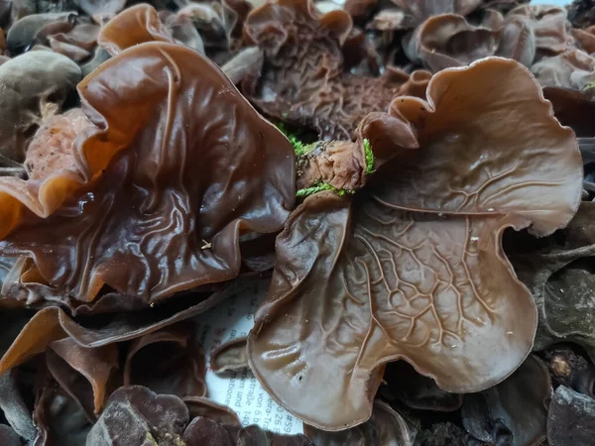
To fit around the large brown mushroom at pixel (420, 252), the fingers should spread 5.8 centimeters.
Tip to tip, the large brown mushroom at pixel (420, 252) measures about 9.0 centimeters.
